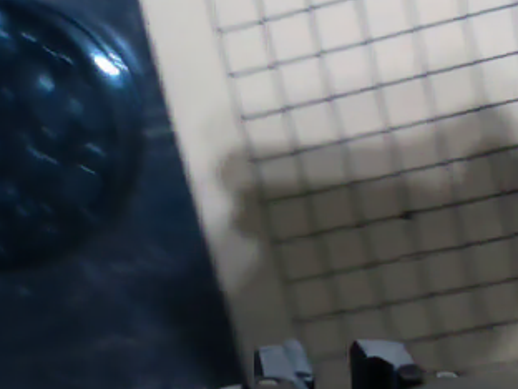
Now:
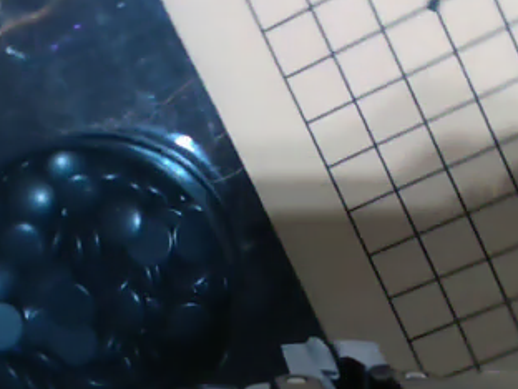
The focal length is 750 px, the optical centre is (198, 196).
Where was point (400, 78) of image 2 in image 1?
[311, 5]
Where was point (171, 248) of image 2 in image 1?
[74, 115]
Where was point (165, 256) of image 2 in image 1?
[66, 120]
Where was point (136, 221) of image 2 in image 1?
[47, 84]
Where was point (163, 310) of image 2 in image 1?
[60, 169]
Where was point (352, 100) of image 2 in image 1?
[265, 17]
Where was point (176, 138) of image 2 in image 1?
[103, 21]
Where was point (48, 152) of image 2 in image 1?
out of view
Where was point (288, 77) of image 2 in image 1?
out of view
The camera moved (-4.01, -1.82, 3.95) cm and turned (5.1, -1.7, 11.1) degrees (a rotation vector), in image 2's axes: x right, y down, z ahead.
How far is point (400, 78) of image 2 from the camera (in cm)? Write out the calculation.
Same point in image 1: (311, 5)
Lens distortion: small
Without the rotation = (311, 5) rotated by (-5.1, 1.7, -11.1) degrees = (299, 54)
Parallax in x = 299 - 400 = -101 px
Pixels from centre = 299 - 198 = 101 px
Depth = (focal length × move right - pixels from centre × move ahead) / parallax = (750 × (-4.01) - 101 × 3.95) / (-101) = (-3007.5 - 398.95) / (-101) = -3406.45 / (-101) = 33.7 cm
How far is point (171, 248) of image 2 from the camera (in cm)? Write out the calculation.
Same point in image 1: (74, 115)
Lens distortion: small
Without the rotation = (74, 115) rotated by (-5.1, 1.7, -11.1) degrees = (90, 205)
Parallax in x = 90 - 171 = -81 px
Pixels from centre = 90 - 198 = -108 px
Depth = (focal length × move right - pixels from centre × move ahead) / parallax = (750 × (-4.01) - (-108) × 3.95) / (-81) = (-3007.5 - (-426.6)) / (-81) = -2580.9 / (-81) = 31.9 cm
